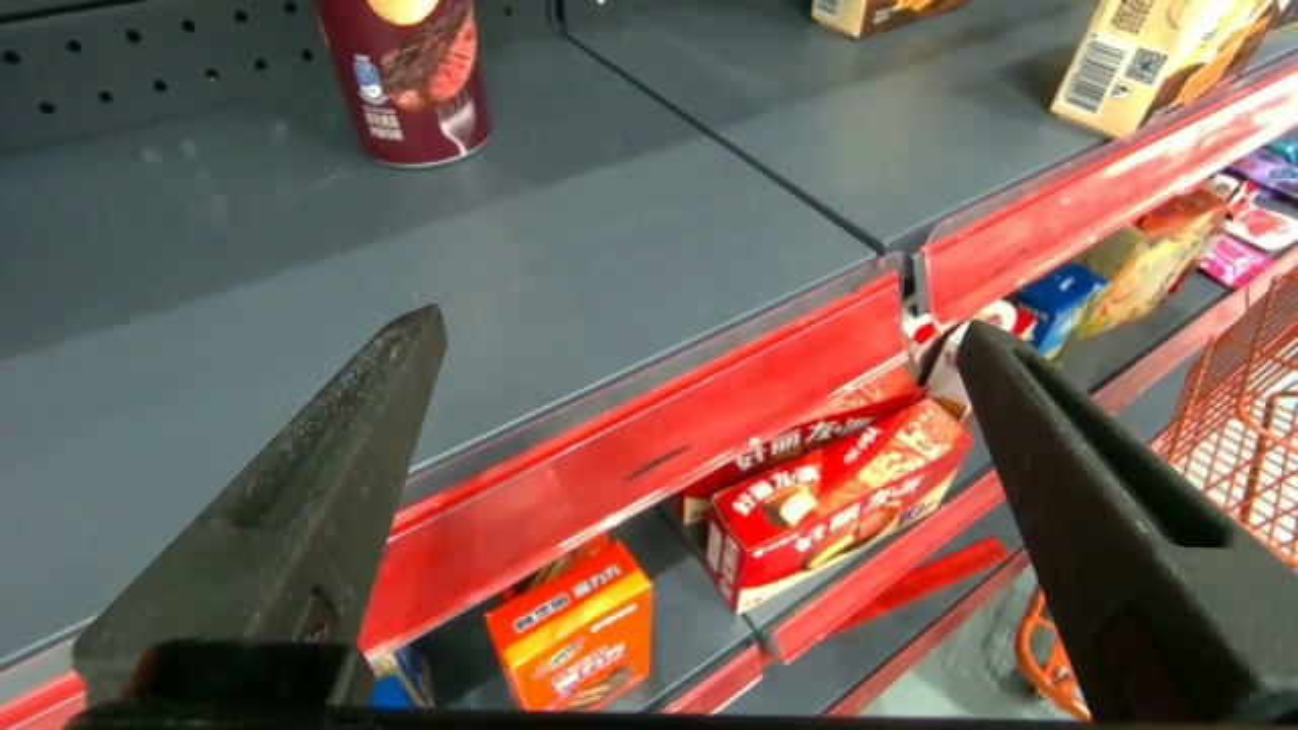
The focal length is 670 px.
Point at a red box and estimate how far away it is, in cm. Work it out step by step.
Location: (814, 509)
Edges: (708, 564), (964, 430)
Apparent size = sqrt((964 - 708)^2 + (564 - 430)^2) = 289 px
Physical size: about 25.2 cm
Depth = focal length * physical size / apparent size = 670 * 25.2 / 289 = 58.4 cm
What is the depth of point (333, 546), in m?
0.085
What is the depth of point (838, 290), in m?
0.259
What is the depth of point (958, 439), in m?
0.582
